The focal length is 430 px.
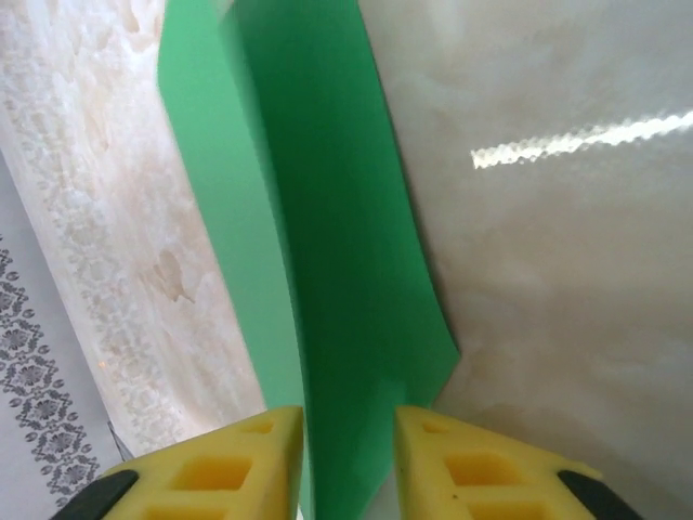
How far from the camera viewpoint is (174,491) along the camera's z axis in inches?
2.31

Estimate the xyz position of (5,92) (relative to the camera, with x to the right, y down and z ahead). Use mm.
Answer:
(-303, -153, 375)

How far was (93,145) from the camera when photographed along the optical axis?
231 mm

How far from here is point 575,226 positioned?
64 millimetres

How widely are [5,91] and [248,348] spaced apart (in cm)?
38.5

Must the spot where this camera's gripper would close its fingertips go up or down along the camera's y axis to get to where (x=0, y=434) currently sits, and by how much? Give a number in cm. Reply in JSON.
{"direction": "down", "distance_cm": 20.5}

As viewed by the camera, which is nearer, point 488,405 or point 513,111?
point 513,111

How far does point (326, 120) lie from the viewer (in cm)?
8.1

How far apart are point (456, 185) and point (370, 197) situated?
0.017m

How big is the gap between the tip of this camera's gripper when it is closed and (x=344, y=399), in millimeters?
6

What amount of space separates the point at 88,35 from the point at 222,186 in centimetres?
11.7

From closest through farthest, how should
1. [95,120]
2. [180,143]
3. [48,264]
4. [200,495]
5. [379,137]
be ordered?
[200,495] → [379,137] → [180,143] → [95,120] → [48,264]

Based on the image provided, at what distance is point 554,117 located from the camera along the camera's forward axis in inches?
2.43

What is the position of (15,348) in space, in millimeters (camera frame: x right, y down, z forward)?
(-473, 119, 601)

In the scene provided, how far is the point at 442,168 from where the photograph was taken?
3.07 inches

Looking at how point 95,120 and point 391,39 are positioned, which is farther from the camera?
point 95,120

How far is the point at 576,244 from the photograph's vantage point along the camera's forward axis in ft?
0.213

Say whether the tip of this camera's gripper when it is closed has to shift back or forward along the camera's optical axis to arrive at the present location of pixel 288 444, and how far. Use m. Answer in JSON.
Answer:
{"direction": "back", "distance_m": 0.017}

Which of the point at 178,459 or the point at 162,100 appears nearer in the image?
the point at 178,459

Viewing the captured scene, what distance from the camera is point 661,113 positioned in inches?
2.07

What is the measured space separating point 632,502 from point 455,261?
0.165 ft

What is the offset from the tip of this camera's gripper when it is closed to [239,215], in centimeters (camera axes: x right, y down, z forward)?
(-3.4, -5.1, 4.0)

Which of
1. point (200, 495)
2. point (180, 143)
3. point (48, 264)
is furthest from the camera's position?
point (48, 264)

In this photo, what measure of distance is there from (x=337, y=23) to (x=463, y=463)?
81mm

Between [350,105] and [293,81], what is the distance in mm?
11

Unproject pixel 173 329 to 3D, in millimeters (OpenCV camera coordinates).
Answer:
(-94, 36, 231)

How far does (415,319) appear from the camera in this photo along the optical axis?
0.090 metres
